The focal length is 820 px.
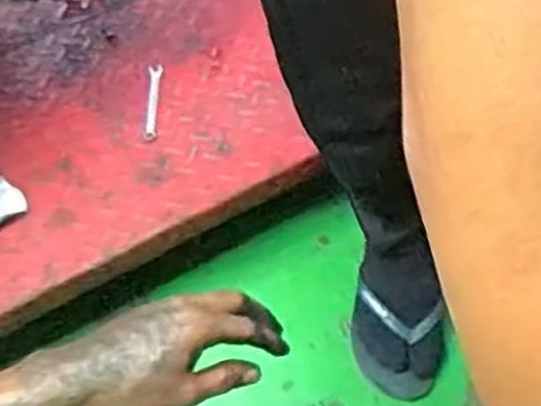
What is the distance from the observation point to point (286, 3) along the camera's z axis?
59.9 cm

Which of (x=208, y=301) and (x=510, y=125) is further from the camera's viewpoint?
(x=208, y=301)

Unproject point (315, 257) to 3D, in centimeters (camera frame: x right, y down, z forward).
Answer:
(5.8, 6.9, 105.3)

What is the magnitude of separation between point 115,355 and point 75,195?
43.0cm

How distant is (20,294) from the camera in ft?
2.901

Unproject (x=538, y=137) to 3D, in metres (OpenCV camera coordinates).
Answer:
(0.062, -0.015, 0.189)

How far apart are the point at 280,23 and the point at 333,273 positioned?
48.7cm

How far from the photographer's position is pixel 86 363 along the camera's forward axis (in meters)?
0.560

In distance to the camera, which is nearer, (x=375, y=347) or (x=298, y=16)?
(x=298, y=16)

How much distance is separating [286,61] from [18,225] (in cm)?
43.2

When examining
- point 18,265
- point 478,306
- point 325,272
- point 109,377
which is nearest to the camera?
point 478,306

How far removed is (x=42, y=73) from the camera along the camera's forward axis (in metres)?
1.060

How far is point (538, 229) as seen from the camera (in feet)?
0.668

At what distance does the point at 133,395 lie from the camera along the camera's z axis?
555 millimetres

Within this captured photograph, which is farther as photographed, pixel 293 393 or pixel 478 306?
pixel 293 393

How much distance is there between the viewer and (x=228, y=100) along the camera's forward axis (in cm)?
100.9

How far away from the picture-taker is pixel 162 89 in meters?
1.030

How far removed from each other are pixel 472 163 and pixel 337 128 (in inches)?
19.16

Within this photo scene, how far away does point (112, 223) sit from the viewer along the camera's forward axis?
0.927 metres

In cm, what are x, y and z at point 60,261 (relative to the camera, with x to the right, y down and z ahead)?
(-22.5, 6.3, 90.2)

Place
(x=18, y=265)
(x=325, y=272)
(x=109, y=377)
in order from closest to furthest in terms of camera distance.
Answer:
(x=109, y=377) → (x=18, y=265) → (x=325, y=272)

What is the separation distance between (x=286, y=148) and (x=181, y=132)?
128 mm

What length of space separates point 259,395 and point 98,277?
0.226m
